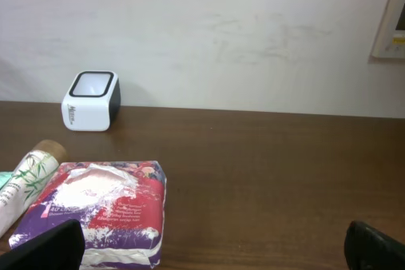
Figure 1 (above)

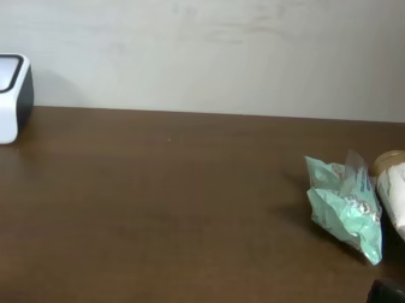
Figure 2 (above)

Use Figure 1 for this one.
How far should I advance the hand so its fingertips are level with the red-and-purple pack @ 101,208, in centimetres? About 12.9 cm.
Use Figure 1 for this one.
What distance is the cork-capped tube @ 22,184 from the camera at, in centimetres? Estimated at 30.8 cm.
